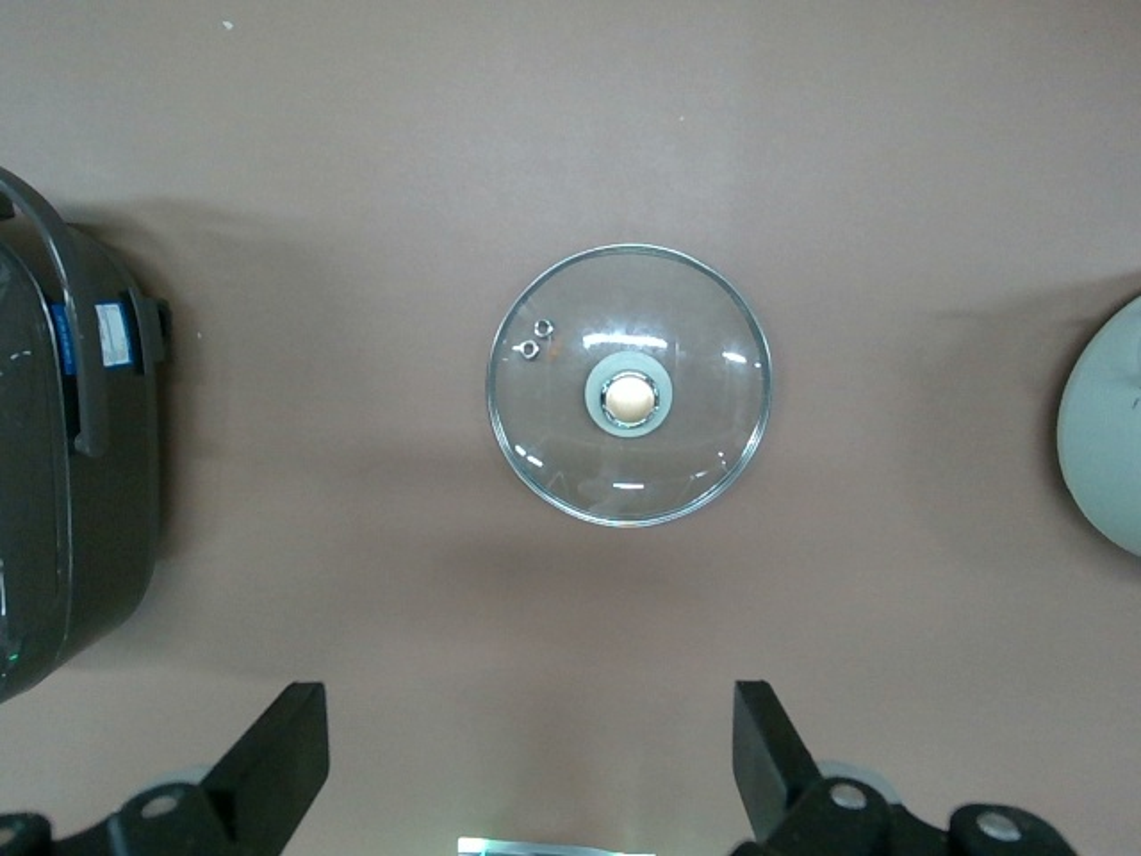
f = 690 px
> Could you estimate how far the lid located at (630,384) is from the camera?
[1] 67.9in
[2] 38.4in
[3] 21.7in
3
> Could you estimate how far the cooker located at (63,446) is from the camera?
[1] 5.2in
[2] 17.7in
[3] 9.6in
2
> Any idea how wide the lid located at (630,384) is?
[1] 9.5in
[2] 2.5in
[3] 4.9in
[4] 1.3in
1
